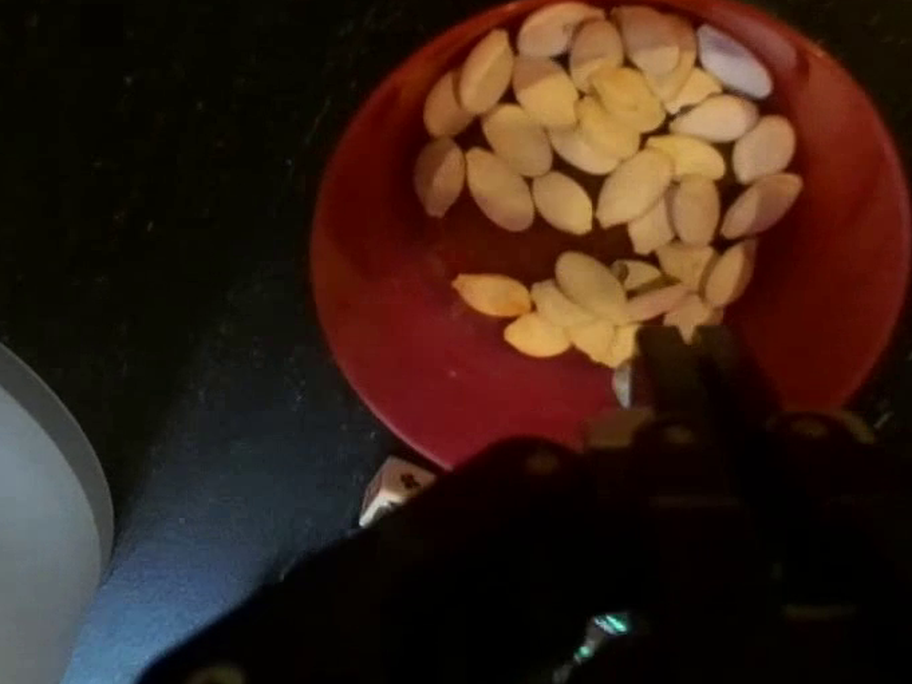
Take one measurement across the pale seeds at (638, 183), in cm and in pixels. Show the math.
Physical span: about 2.2 cm
Edges: (597, 220), (668, 157)
Span in pixels = sqrt((668 - 597)^2 + (220 - 157)^2) = 95 px
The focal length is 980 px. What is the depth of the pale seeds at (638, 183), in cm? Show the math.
Depth = focal length * physical span / span in pixels = 980 * 2.2 / 95 = 22.7 cm
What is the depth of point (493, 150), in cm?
22.2
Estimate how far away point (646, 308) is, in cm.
23.4
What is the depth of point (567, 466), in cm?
12.0
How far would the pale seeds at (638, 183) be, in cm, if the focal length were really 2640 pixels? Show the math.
Depth = focal length * physical span / span in pixels = 2640 * 2.2 / 95 = 61.1 cm
